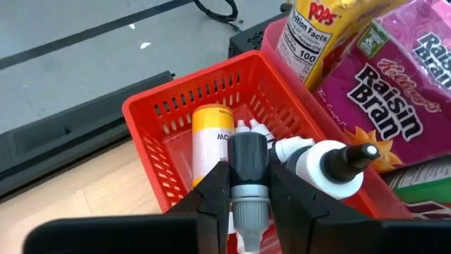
how long the black nozzle @ <345, 161> in real life
(Unit: centimetres)
Answer:
At its longest, the black nozzle @ <345, 161> measures roughly 2.3 centimetres.
For my lab report, what is the width of the black nozzle @ <345, 161>? (Unit: centimetres)
Answer:
Width-wise, the black nozzle @ <345, 161> comes in at 1.3 centimetres.
